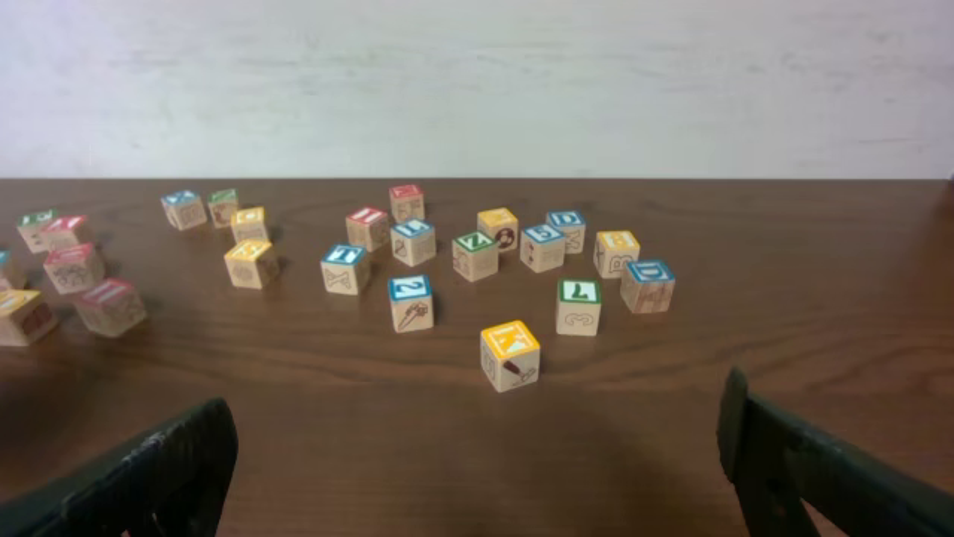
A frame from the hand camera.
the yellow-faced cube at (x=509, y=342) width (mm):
38
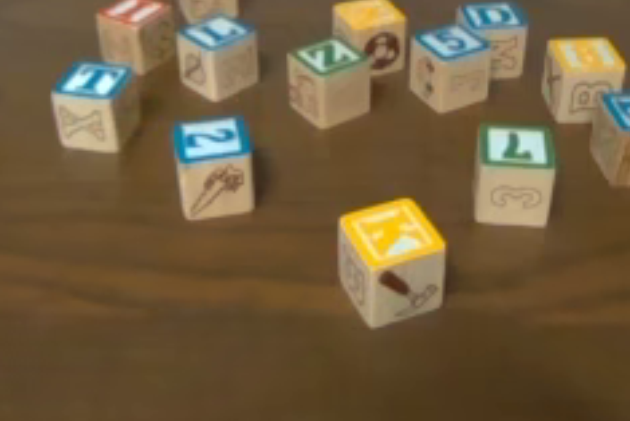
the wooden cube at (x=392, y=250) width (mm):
39
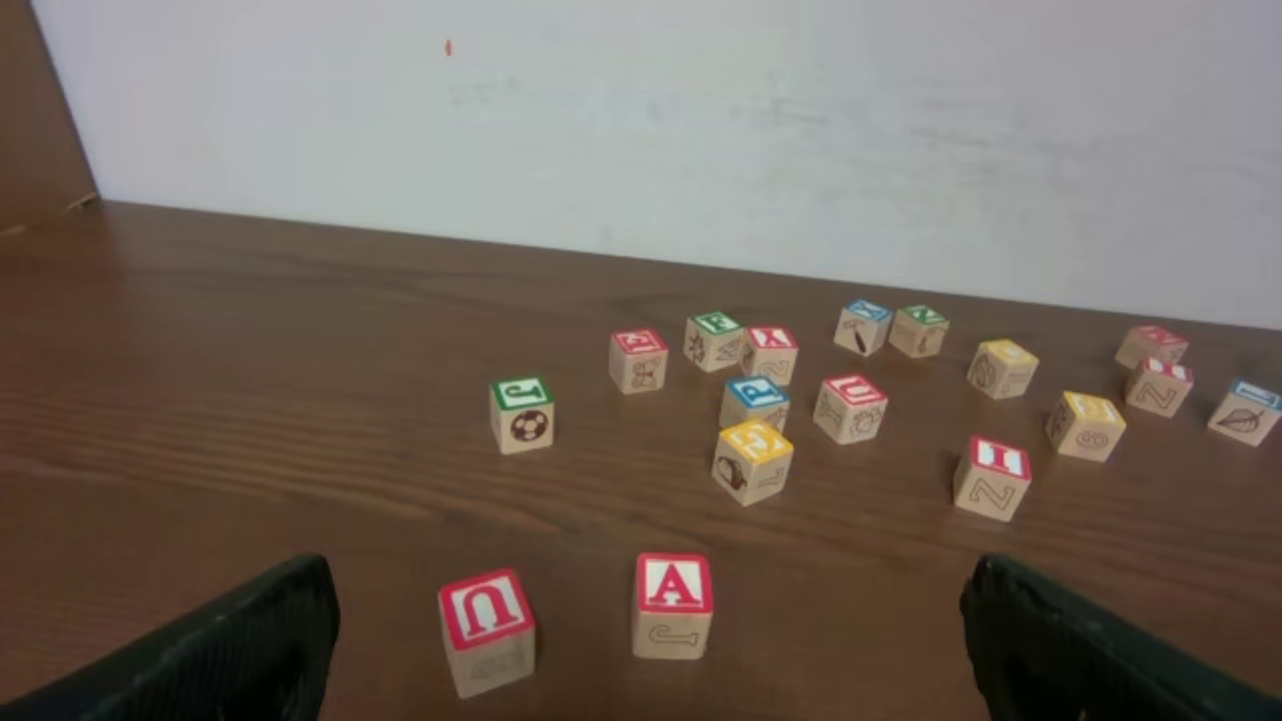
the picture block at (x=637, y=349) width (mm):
37
